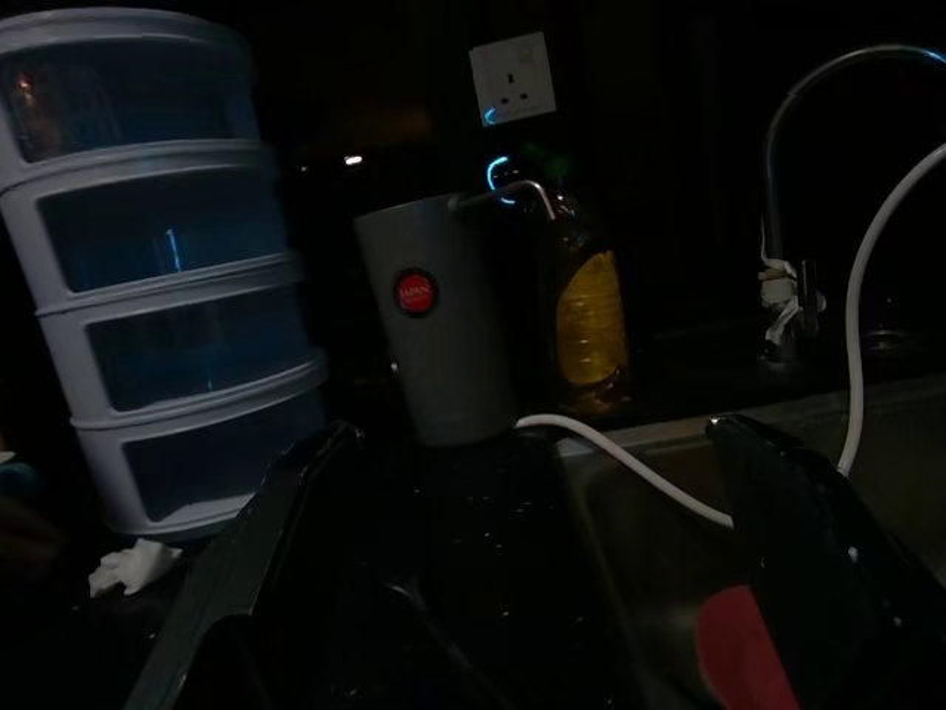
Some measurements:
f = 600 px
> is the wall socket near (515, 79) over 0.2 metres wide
Nope
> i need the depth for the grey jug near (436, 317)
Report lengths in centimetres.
Close to 55.2 centimetres.
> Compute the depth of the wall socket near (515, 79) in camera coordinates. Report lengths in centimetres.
Its depth is about 61.4 centimetres.
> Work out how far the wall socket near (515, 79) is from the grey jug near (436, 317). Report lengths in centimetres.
roughly 26.6 centimetres
